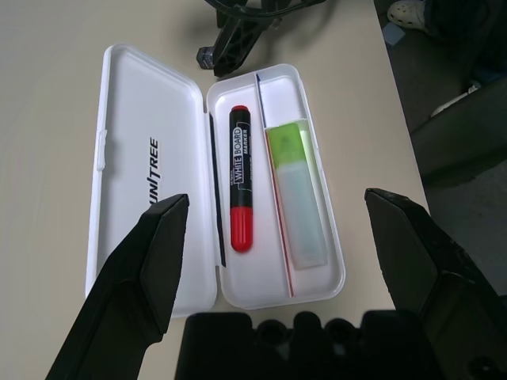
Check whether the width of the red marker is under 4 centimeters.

Yes.

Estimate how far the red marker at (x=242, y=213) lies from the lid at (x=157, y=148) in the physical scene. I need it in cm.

7.9

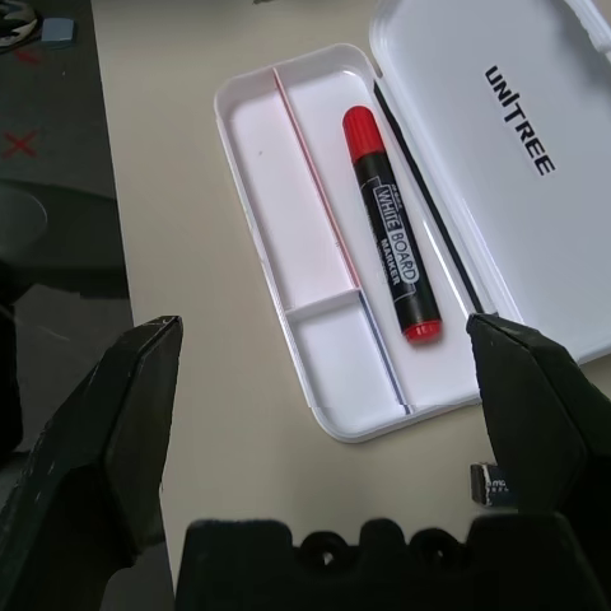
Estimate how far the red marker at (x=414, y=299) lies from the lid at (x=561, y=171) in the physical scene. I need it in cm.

7.5

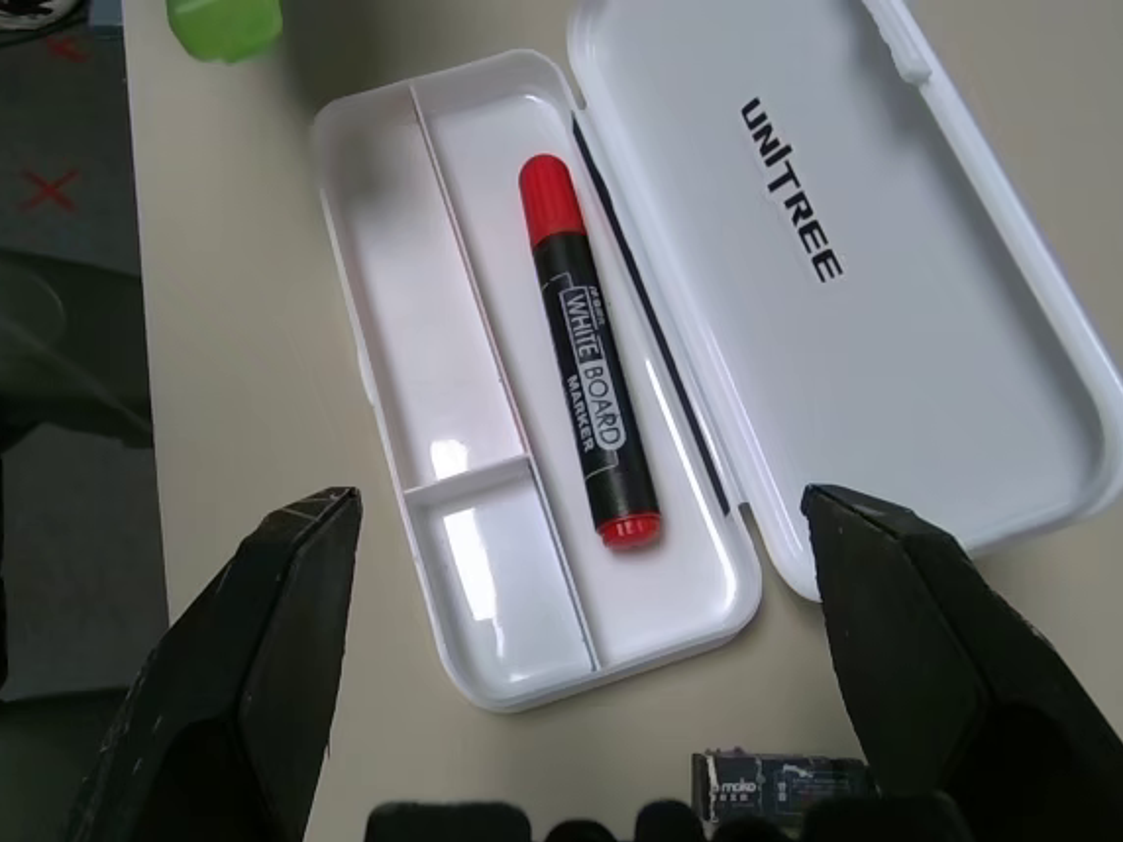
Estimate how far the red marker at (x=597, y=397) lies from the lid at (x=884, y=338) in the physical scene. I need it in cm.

7.4

